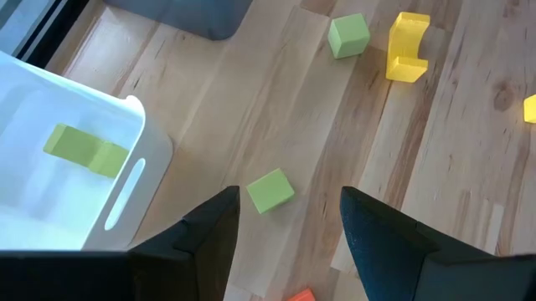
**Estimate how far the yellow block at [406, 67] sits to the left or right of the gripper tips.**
It's 12.2 cm right.

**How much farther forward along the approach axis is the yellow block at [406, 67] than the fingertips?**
17.9 cm.

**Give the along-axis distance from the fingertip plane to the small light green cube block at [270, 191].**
12.4 cm.

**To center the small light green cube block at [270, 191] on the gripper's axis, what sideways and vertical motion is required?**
You'd move 1.0 cm left and 6.1 cm down.

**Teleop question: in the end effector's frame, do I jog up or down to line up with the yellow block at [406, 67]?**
It's up in the gripper's frame.

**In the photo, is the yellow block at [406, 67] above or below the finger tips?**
In the photo, the yellow block at [406, 67] is above the finger tips.

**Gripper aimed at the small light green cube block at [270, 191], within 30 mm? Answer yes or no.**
No

